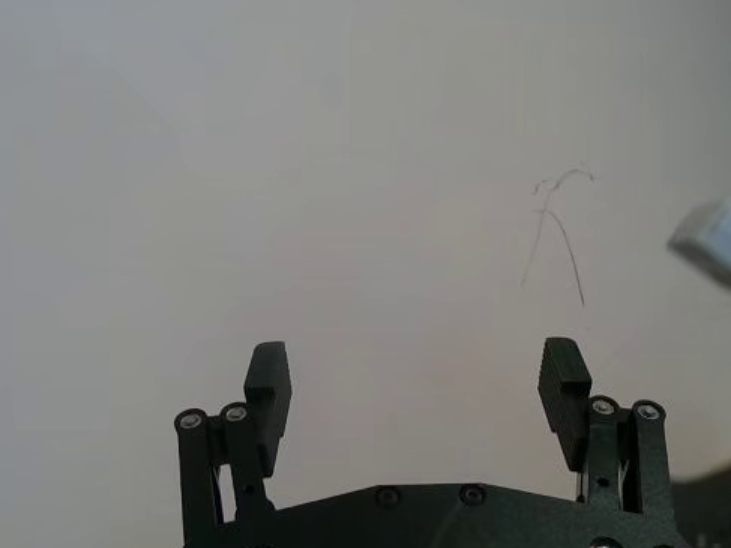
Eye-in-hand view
Estimate the camera's range to the surface at (296, 322). Answer in cm. Round it. about 45 centimeters
how far away is the surface at (689, 9) from the surface at (296, 322)
Answer in cm. Round it. about 78 centimeters
Calculate the distance from the surface at (18, 328) to the surface at (578, 272). Answer in cm. Round it. about 49 centimeters
Is the surface at (135, 538) nearer the camera than the surface at (560, 47), or is it the reverse? the surface at (135, 538)
what is distance of the surface at (18, 328) to the camera
Answer in cm. Round it. about 36 centimeters
For this image, is the surface at (578, 272) less than 100 centimeters away from the camera? (Y/N) Y
Between the surface at (457, 280) and the surface at (689, 9), which is at greater depth? the surface at (689, 9)
